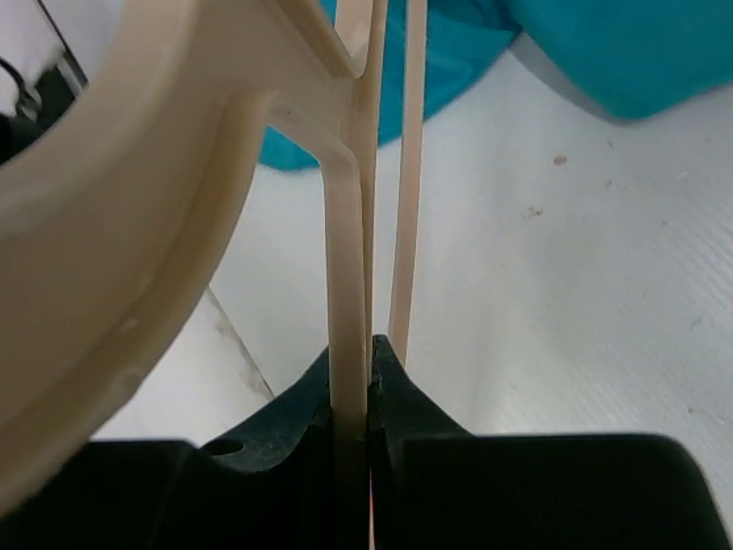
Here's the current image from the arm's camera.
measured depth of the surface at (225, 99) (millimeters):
70
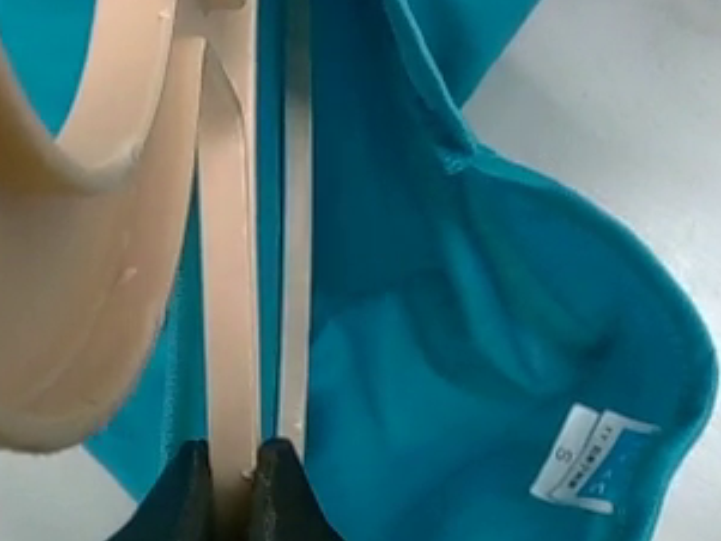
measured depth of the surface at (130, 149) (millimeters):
98
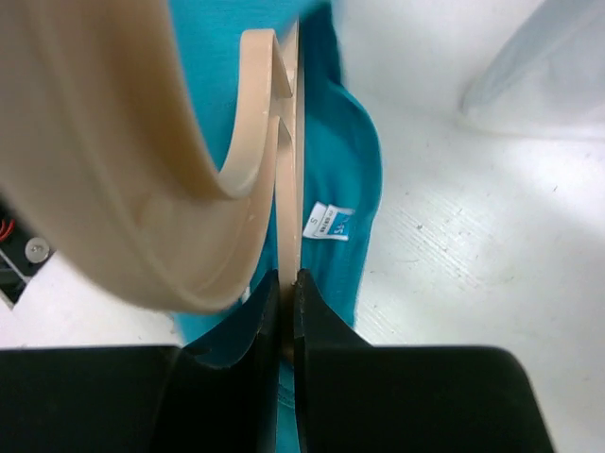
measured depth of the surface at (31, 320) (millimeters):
416
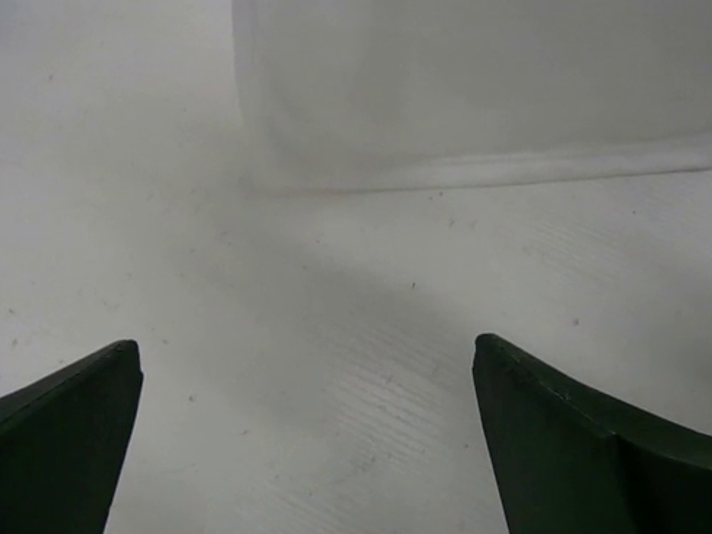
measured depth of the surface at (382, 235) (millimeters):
325
